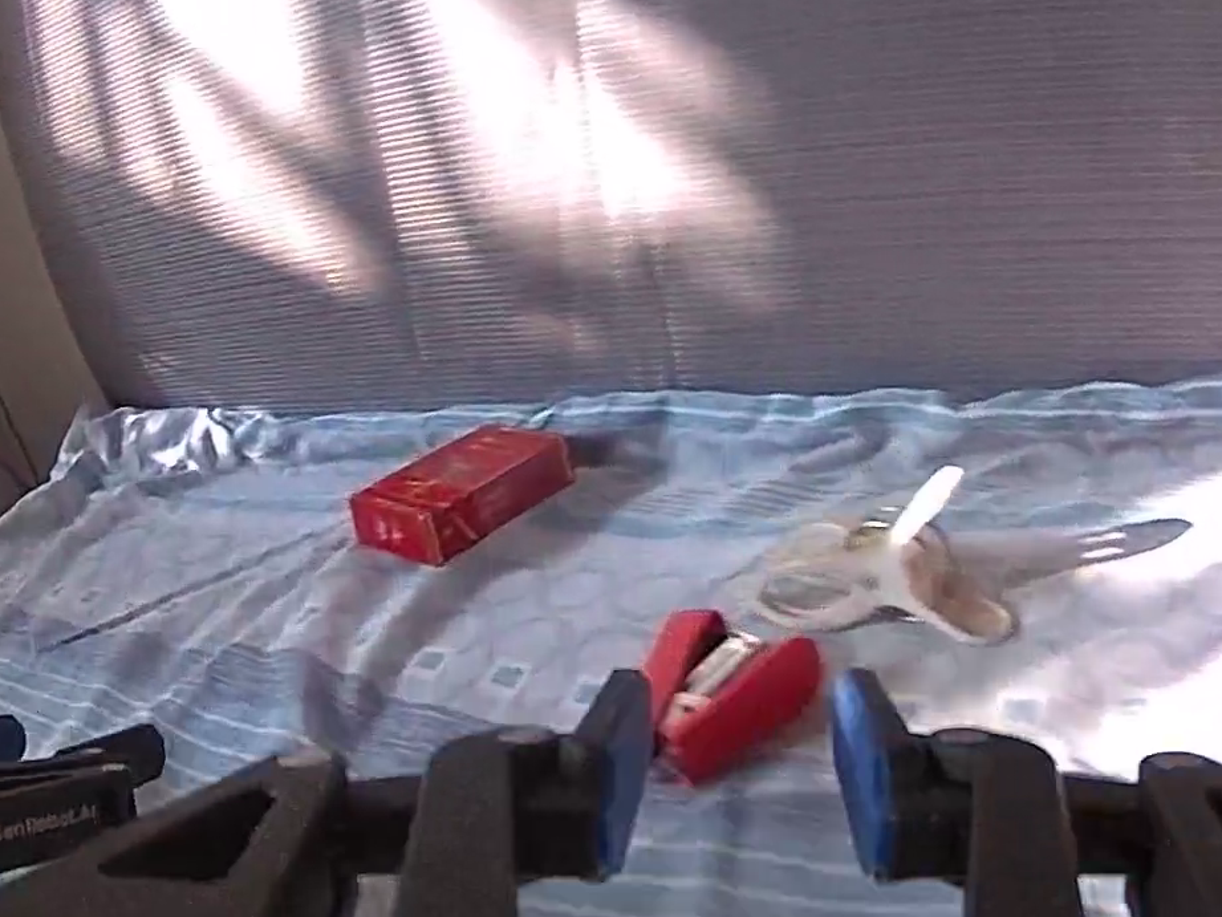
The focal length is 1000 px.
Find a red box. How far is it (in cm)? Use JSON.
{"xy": [438, 503], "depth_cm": 39.6}
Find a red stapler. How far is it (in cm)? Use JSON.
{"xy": [726, 689], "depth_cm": 27.4}
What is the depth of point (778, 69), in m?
0.380
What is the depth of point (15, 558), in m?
0.475
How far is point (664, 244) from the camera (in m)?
0.435
